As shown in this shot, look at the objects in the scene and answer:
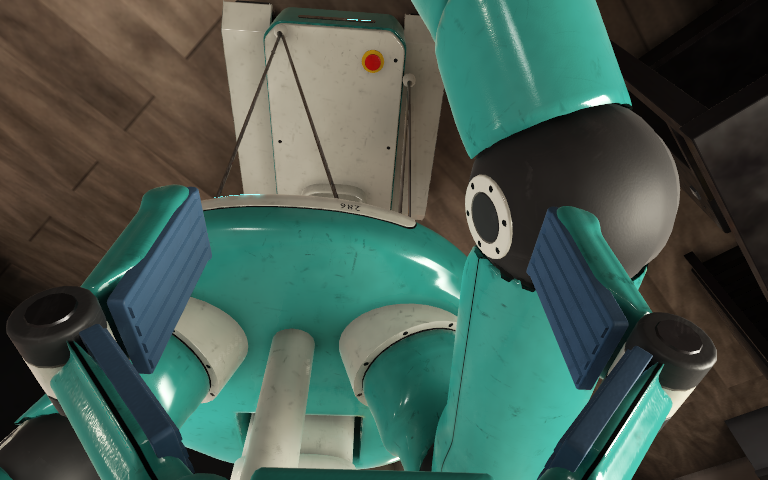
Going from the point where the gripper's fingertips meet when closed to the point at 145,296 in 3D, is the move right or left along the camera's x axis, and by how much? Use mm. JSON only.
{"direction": "left", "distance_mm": 48}

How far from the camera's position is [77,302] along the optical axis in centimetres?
8.9

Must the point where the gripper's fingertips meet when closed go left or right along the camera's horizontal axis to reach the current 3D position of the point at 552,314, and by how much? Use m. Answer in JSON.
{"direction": "right", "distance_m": 0.048}

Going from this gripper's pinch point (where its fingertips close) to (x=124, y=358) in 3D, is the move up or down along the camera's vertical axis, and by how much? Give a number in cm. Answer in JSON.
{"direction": "down", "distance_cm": 2.4}

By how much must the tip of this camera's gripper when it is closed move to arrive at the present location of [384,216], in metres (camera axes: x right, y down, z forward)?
(0.004, -0.023, 0.380)

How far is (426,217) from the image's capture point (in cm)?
150.2

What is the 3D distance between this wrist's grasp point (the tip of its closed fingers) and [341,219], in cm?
36.1

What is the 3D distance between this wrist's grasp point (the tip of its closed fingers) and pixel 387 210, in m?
0.40

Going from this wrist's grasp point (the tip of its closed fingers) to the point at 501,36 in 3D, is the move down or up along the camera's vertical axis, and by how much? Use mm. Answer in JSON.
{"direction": "up", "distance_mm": 84}

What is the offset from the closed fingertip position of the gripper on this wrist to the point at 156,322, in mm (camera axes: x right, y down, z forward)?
(-49, 22, -31)

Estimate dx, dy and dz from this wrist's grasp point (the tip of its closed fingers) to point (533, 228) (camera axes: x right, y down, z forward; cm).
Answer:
(6.4, -0.2, 5.4)

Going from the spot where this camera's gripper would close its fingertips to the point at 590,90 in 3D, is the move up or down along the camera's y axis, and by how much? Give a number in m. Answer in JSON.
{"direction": "up", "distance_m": 0.059}

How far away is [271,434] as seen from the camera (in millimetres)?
444

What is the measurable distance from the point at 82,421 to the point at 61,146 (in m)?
1.56

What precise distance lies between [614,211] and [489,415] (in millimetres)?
154

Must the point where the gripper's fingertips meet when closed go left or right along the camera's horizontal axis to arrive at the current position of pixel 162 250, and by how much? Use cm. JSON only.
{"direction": "left", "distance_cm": 4.8}

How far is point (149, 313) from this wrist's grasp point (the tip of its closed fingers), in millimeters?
63

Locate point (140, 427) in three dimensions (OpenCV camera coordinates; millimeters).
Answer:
(-38, 29, 72)

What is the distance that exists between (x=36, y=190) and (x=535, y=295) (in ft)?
5.51

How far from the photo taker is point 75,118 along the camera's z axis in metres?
1.29
